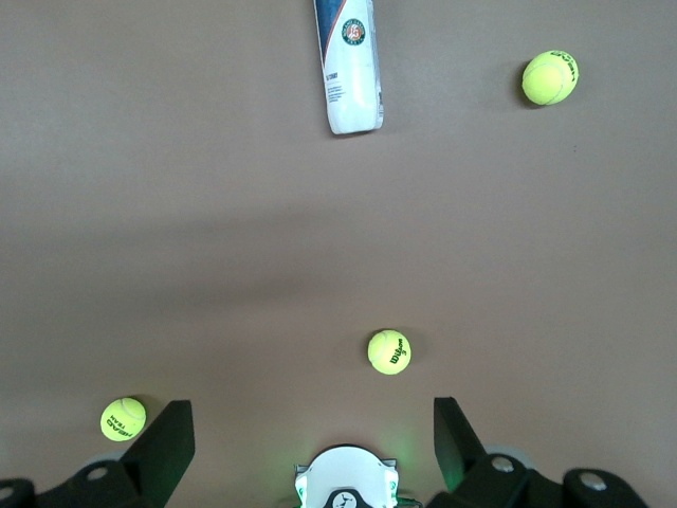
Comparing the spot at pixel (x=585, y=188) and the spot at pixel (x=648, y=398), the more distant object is the spot at pixel (x=648, y=398).
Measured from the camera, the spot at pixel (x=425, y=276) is 655 mm away.
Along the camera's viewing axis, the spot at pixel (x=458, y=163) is 607 mm out.
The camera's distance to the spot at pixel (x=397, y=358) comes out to 633 mm.
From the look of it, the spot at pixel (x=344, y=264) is 649 mm from the camera.
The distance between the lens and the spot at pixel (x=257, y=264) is 649 mm.
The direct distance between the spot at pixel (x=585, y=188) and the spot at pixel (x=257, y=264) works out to 517 mm.
